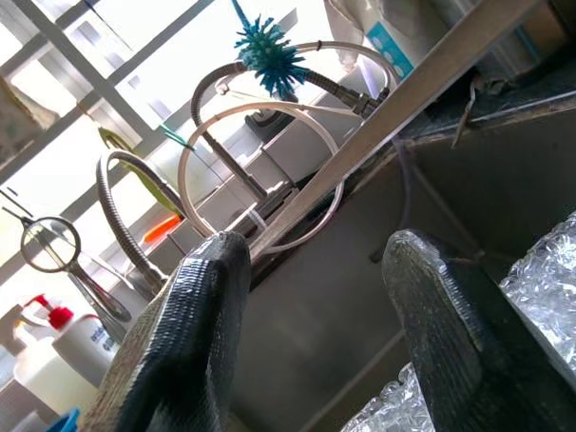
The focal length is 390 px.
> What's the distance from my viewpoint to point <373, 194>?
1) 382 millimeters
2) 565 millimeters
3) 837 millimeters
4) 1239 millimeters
2) 565 millimeters
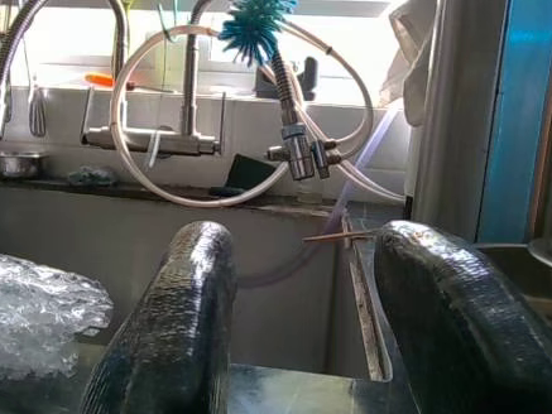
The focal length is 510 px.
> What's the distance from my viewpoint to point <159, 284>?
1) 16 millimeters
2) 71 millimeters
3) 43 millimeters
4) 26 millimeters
2) 71 millimeters
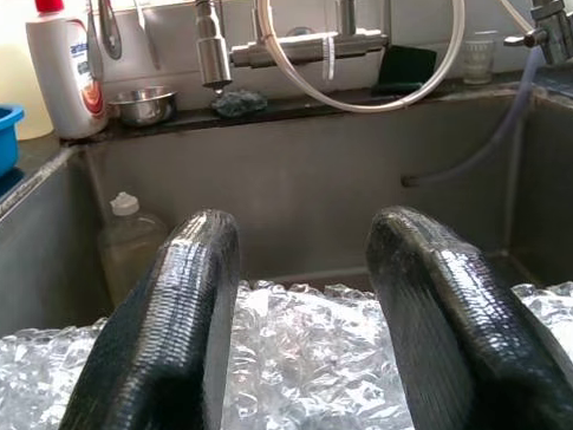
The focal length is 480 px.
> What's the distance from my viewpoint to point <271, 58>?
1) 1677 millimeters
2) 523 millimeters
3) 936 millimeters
2) 523 millimeters
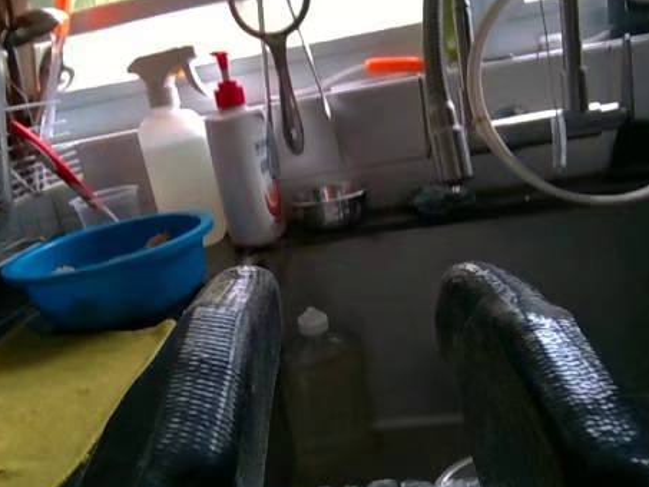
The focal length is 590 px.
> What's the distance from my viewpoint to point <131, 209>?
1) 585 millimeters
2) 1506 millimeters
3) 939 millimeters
1) 585 millimeters
